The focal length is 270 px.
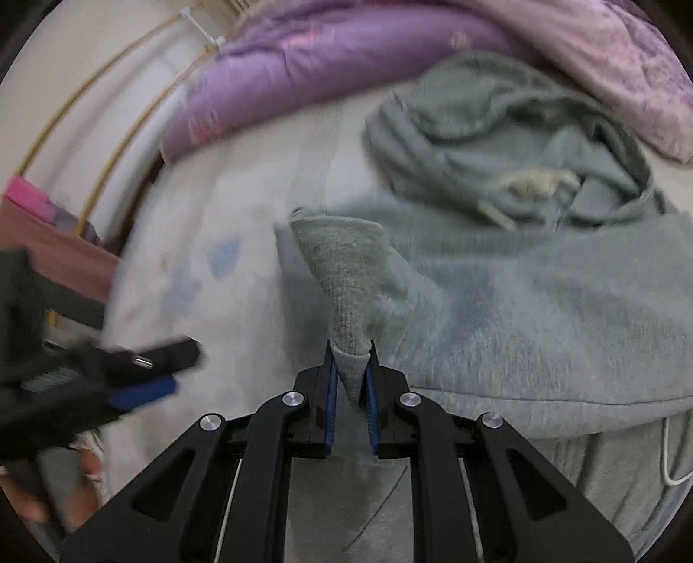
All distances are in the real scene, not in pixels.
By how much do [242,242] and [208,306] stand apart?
0.096 metres

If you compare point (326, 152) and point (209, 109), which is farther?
point (209, 109)

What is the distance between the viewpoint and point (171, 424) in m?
0.266

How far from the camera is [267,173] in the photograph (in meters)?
0.370

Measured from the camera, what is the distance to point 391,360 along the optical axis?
0.530 feet

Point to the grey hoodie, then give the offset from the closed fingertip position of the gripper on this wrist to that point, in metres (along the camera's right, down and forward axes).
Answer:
(542, 303), offset (0.129, -0.024, 0.011)

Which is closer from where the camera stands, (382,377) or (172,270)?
(382,377)

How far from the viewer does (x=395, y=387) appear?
0.089 meters

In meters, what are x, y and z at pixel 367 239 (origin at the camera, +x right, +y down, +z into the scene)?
(0.010, -0.020, 0.119)

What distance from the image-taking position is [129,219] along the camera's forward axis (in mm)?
979

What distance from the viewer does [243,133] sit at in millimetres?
449

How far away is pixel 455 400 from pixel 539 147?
0.854 feet

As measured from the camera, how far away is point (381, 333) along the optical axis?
163 millimetres

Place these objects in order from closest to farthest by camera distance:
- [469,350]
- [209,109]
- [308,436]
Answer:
[308,436]
[469,350]
[209,109]

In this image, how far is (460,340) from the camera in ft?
0.508

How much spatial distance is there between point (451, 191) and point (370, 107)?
0.242 metres

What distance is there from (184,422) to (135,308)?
0.287m

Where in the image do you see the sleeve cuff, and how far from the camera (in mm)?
[347,277], 115 mm

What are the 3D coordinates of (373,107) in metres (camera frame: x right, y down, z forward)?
(0.043, -0.267, 0.335)
